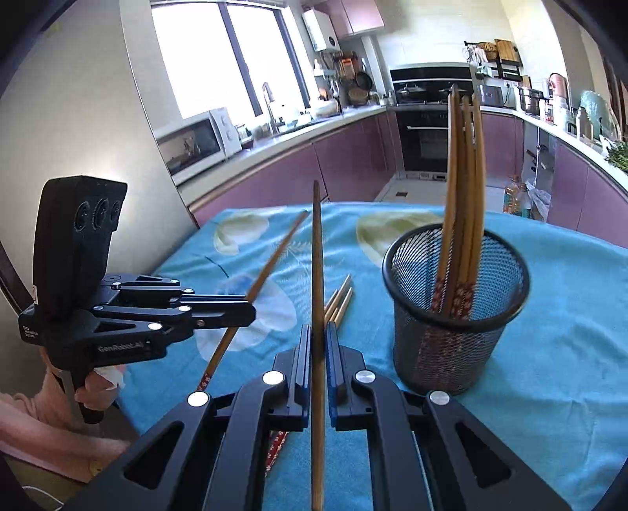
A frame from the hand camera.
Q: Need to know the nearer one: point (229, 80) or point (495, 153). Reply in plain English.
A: Looks like point (229, 80).
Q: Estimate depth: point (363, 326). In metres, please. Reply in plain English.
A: 0.22 m from the camera.
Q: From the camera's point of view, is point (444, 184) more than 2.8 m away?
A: No
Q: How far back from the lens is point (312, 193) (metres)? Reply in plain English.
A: Depth: 1.15 m.
